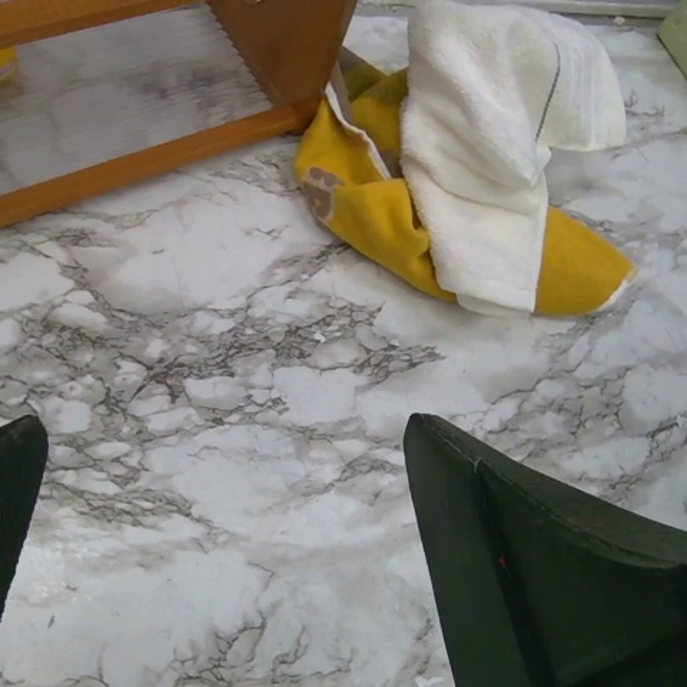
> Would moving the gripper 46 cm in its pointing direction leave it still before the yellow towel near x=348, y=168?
No
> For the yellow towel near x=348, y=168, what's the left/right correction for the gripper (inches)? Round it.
It's 3 in right.
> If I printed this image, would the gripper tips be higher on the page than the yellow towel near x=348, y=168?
No.
